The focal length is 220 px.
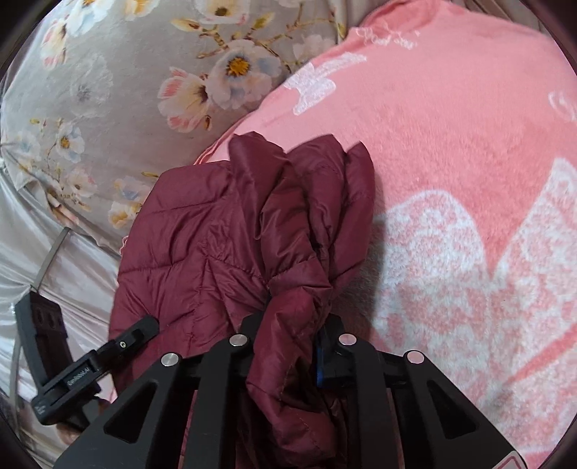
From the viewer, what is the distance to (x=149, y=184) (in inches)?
27.55

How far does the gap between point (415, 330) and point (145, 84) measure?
730 millimetres

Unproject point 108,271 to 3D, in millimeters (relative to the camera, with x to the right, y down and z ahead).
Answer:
(-796, 125, 735)

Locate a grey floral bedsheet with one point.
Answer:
(108,90)

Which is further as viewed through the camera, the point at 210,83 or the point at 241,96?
the point at 241,96

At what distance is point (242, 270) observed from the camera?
12.5 cm

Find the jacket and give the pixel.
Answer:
[202, 235]

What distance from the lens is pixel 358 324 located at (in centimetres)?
13.2

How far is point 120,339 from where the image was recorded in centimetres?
13.0

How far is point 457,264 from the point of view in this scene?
0.10 m

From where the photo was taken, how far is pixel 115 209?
72.1 cm

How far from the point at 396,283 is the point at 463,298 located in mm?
45

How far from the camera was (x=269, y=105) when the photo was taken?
0.52m

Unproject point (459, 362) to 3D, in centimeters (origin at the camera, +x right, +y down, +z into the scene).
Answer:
(8.7, 6.1, 7.8)

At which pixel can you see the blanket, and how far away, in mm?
(451, 144), 134 mm

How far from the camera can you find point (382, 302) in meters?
0.13

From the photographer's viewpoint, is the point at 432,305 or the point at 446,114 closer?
the point at 432,305

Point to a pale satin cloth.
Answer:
(29, 253)

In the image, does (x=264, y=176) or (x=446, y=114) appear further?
(x=446, y=114)

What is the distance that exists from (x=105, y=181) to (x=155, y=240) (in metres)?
0.75

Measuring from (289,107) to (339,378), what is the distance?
51.4 cm
